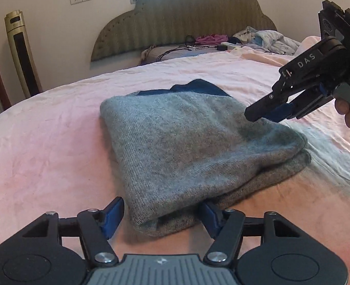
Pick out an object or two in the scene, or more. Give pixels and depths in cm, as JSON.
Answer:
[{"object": "grey knit garment", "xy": [184, 148], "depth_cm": 17.3}, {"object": "pink bed sheet", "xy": [36, 150], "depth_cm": 25.2}, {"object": "gold tower fan", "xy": [22, 53], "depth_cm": 77.1}, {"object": "padded headboard", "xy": [190, 17], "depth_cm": 133.0}]

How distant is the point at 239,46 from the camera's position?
111.4cm

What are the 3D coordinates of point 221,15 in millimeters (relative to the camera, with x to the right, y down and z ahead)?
(443, -1150, 1426)

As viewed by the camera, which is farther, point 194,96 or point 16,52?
point 16,52

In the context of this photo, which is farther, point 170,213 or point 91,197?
point 91,197

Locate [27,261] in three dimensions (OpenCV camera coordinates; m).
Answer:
(-0.050, 0.041, 0.042)

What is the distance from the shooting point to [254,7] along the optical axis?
151.5cm

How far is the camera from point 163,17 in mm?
1248

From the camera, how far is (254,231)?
3.37 inches

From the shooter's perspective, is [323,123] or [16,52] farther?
[16,52]

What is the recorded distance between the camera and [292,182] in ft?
0.56

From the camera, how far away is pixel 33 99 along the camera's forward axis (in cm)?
51.9

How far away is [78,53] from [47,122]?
3.480 ft

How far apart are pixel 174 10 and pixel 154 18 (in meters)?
0.18

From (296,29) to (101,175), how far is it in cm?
255.7

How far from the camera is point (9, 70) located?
910mm

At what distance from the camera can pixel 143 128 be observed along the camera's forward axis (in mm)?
190

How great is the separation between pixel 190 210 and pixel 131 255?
82mm
